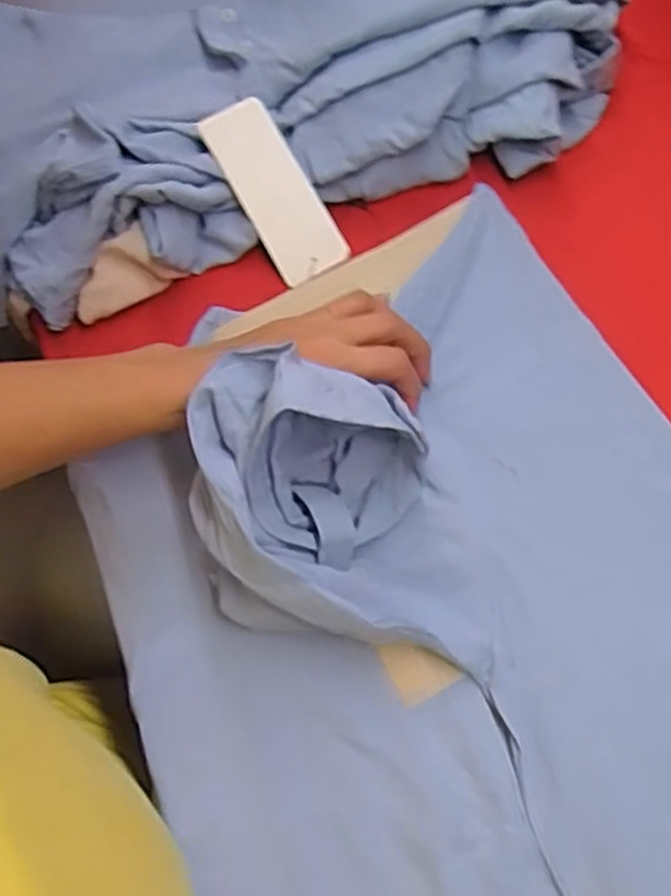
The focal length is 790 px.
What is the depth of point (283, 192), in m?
0.508
